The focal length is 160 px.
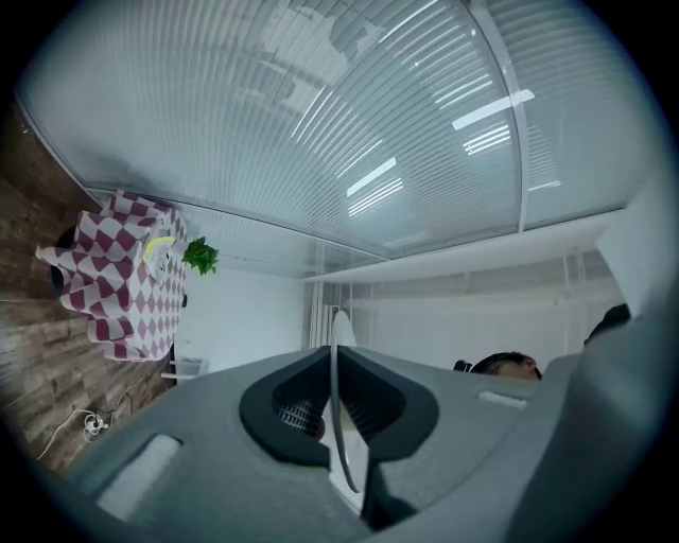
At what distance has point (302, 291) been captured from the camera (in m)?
3.536

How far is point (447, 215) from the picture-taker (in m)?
0.721

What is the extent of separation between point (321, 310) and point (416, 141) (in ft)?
10.274

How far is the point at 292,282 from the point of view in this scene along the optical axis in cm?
338.7

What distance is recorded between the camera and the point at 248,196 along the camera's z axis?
0.643 meters

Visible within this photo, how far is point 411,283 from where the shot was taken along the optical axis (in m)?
2.508

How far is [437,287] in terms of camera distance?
2126 millimetres

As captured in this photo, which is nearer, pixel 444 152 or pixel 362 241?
pixel 444 152

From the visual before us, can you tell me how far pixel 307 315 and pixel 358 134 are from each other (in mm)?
3568

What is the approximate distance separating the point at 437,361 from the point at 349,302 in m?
2.073

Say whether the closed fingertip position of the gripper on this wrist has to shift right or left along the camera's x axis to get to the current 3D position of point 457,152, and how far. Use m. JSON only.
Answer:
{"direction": "right", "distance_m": 0.360}

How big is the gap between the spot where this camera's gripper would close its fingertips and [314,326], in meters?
3.329

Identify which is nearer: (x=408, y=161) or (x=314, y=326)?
(x=408, y=161)

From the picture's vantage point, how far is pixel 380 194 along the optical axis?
626 millimetres

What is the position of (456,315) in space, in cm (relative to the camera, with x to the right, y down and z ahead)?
(158.8, 59.6, 181.4)

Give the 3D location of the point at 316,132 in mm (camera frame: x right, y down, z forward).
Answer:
(-58, -383, 357)

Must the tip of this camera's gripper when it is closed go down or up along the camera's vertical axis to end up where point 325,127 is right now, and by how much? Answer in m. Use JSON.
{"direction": "up", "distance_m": 0.439}

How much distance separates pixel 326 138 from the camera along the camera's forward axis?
0.379m

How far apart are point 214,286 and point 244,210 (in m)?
2.500

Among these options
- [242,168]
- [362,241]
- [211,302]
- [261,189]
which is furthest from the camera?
[211,302]

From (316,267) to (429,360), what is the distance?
6.945 feet

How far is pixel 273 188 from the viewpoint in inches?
23.63

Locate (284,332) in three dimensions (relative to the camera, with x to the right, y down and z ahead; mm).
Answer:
(-1126, 1312, 3195)

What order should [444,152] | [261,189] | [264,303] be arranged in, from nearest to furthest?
[444,152] < [261,189] < [264,303]

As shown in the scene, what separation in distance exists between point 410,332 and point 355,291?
1.460m

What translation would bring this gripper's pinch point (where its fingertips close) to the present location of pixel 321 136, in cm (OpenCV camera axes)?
(-5.3, -43.5, 26.2)
